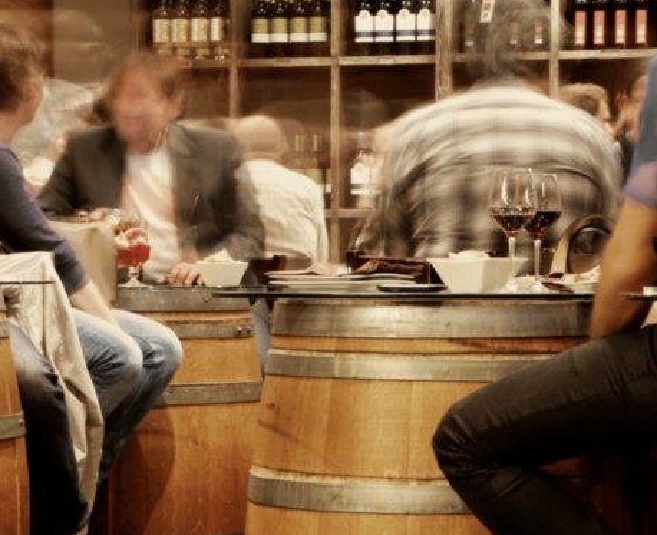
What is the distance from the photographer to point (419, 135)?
443cm

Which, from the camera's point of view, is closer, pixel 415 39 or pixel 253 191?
pixel 253 191

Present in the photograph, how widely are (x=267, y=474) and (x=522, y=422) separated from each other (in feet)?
1.61

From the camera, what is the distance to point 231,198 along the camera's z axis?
601 cm

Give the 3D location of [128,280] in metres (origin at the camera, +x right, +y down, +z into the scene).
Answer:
(-0.54, 0.03, 4.72)

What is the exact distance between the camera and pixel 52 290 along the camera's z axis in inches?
148

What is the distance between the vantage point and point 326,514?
2.73m

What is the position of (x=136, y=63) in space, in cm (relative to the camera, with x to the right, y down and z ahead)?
(-64, -68, 586)

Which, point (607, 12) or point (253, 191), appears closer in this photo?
point (253, 191)

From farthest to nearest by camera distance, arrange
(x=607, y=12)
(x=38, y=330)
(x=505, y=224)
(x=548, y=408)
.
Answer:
1. (x=607, y=12)
2. (x=38, y=330)
3. (x=505, y=224)
4. (x=548, y=408)

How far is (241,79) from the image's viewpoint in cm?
783

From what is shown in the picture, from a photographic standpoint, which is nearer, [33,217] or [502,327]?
[502,327]

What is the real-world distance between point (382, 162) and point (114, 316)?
87 cm

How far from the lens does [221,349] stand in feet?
14.3

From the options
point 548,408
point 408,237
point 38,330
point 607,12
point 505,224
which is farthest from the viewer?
point 607,12

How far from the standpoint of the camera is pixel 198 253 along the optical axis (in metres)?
5.84

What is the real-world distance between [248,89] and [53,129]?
1.07 m

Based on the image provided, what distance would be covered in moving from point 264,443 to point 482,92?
1.78m

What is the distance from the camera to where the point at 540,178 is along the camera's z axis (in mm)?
3160

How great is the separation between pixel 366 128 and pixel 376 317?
17.2 ft

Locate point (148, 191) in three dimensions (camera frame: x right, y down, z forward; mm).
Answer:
(-594, -251, 5801)

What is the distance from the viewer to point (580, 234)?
3425mm

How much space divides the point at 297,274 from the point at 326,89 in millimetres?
4982
